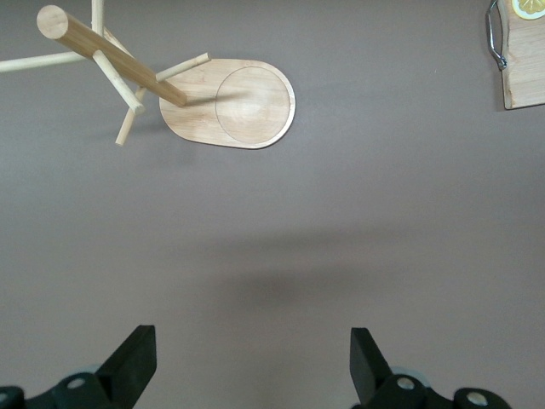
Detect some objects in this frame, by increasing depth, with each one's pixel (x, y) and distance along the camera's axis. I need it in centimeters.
1. wooden cutting board: [523, 40], 47.6 cm
2. wooden mug rack: [236, 103], 51.8 cm

